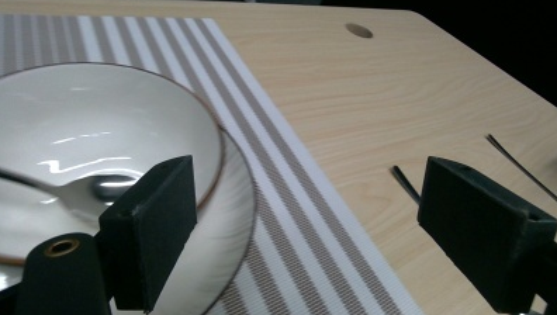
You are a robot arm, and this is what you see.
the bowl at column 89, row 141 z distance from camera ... 17.4 centimetres
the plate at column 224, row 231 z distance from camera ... 18.9 centimetres
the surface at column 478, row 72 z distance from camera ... 51.5 centimetres
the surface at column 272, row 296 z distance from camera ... 18.6 centimetres
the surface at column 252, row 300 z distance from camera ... 18.1 centimetres
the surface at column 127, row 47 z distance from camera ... 31.2 centimetres
